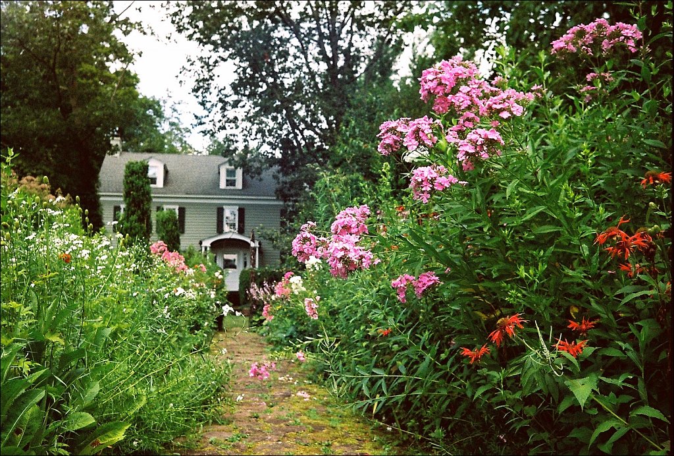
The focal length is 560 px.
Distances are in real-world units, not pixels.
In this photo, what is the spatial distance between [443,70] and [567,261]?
1.06 meters

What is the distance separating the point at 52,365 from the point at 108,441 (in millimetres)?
394

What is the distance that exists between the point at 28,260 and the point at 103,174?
13850mm

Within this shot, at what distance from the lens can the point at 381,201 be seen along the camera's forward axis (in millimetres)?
4008

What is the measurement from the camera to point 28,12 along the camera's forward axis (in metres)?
8.23

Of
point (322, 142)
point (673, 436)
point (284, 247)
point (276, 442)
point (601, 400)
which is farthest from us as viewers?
point (322, 142)

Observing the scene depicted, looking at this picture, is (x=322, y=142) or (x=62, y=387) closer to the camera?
(x=62, y=387)

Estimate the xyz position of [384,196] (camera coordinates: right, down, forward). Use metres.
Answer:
(0.35, -0.23, 4.13)

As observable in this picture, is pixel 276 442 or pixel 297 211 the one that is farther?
pixel 297 211

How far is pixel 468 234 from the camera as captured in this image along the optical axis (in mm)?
2424

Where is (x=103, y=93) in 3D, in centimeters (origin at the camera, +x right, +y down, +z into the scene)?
(-318, -183, 764)

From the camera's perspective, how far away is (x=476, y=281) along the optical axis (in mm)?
2410

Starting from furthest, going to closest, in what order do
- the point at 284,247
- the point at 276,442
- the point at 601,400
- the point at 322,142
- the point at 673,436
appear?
the point at 322,142, the point at 284,247, the point at 276,442, the point at 601,400, the point at 673,436

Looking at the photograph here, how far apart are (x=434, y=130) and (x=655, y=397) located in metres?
1.44

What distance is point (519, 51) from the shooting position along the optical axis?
22.7 feet

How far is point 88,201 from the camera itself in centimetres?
824

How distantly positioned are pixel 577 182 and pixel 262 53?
407 inches

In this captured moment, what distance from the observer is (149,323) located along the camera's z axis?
144 inches

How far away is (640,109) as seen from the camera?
8.99ft

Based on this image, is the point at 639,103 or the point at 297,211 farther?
the point at 297,211

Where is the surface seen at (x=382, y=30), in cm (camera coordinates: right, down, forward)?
(96, -420, 1195)

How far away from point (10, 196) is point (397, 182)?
307 centimetres

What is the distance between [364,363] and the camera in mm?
3400
